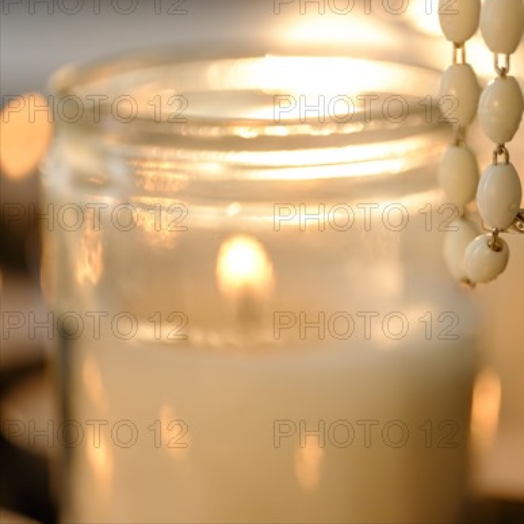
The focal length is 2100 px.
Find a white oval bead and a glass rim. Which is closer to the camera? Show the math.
White oval bead: pixel (501, 108), depth: about 27.1 cm
Glass rim: pixel (248, 75), depth: about 35.4 cm
Depths: 27.1 < 35.4
Closer to the camera: white oval bead
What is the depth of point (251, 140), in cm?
30.8
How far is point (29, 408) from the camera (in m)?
0.402
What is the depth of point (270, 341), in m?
0.319
